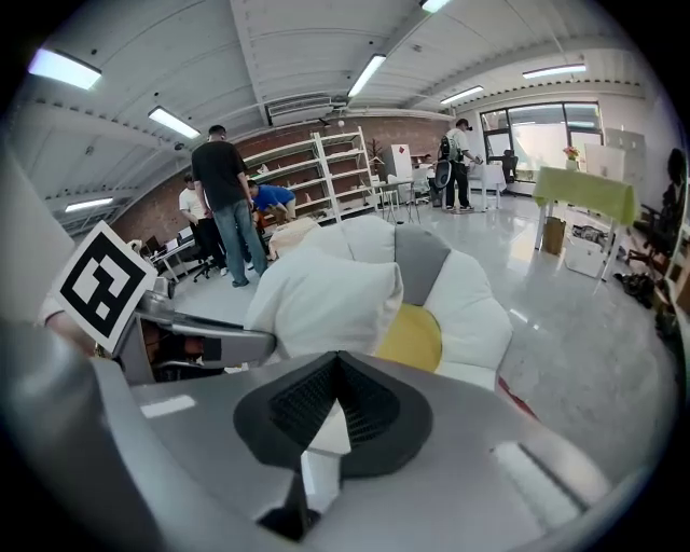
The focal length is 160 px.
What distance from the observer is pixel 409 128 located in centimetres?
361.9

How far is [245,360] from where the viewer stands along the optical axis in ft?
0.383

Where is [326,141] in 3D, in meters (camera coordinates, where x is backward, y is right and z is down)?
(-2.981, -0.375, -2.835)

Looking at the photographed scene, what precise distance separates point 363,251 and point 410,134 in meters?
5.281

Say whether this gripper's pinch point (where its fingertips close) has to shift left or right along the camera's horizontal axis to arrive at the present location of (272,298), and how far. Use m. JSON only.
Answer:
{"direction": "left", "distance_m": 0.071}

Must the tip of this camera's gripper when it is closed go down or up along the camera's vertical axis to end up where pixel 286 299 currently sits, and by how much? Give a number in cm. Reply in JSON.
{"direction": "up", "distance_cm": 2.4}

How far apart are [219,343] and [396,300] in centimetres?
15.6

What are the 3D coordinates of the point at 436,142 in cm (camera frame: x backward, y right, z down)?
(-389.6, 289.6, -404.9)

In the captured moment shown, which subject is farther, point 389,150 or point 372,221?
point 389,150

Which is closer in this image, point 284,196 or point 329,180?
point 284,196

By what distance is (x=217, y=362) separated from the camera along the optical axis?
0.102m

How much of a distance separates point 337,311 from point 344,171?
430.7cm

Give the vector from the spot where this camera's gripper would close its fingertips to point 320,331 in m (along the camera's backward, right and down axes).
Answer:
(-0.033, -0.013, 0.000)

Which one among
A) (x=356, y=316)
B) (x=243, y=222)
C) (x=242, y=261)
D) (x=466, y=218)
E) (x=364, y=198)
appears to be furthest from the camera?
(x=364, y=198)

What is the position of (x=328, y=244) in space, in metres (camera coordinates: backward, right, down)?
(-0.647, -0.061, -0.113)

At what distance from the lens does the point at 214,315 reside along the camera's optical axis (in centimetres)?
138.7

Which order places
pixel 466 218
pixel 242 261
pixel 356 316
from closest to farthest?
pixel 356 316 < pixel 242 261 < pixel 466 218

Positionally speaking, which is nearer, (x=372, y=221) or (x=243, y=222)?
(x=372, y=221)

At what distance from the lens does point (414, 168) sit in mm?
3804

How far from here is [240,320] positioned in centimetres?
121.3

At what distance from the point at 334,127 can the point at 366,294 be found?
4.489 meters

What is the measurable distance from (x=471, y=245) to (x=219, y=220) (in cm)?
255.4

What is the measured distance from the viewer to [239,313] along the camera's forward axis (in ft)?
4.321

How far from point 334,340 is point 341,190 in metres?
4.141

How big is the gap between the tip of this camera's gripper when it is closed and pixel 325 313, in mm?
39

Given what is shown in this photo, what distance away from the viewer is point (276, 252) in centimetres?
150.4

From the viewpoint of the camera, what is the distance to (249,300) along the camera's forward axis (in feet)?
4.793
